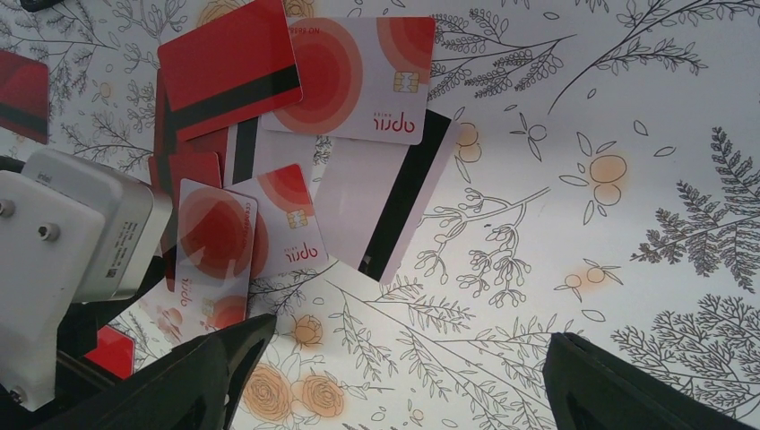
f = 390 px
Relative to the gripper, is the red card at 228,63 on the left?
Yes
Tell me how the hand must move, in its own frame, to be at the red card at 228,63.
Left by 0.086 meters, then up by 0.059 meters, then forward by 0.142 meters
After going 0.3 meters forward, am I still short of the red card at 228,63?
No
